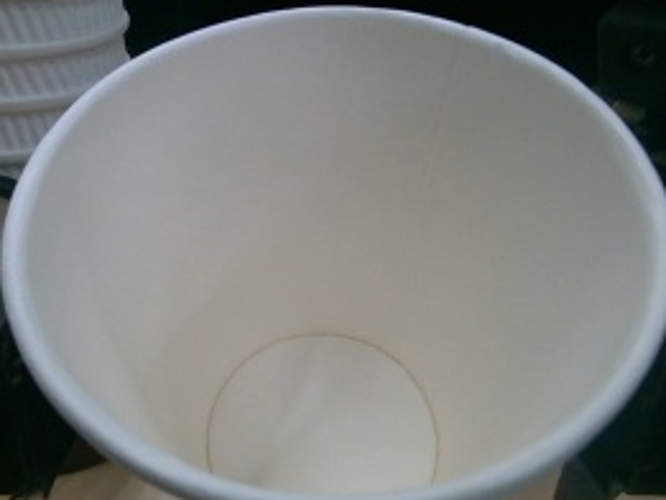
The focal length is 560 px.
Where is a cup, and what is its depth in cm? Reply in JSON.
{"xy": [338, 235], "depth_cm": 11.6}
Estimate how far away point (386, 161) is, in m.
0.102
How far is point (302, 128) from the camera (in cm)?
9.9
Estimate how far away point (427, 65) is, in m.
0.091
